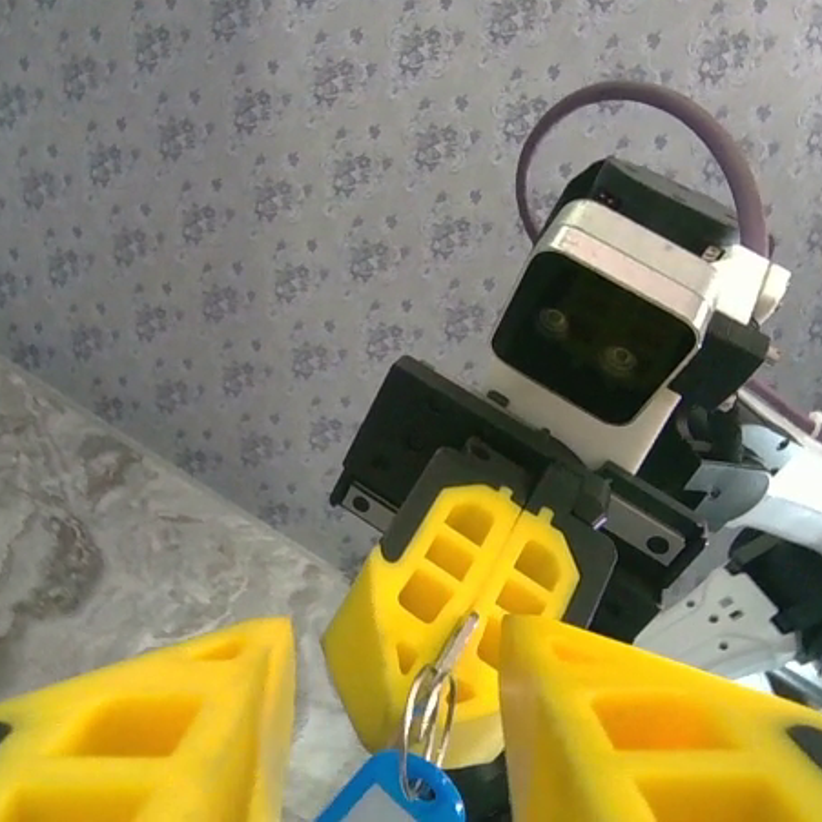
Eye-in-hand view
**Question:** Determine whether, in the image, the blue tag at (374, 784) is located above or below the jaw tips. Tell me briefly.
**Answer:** In the image, the blue tag at (374, 784) is below the jaw tips.

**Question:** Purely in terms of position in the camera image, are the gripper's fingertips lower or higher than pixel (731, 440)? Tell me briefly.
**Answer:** In the camera image, the gripper's fingertips appear lower than pixel (731, 440).

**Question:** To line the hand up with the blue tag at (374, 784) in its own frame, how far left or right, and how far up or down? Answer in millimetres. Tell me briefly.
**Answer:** You'd move 4 millimetres left and 61 millimetres down.

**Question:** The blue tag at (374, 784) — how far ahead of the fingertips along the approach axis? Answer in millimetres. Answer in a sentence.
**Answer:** The approach-axis offset between the TCP and the blue tag at (374, 784) is 24 millimetres.

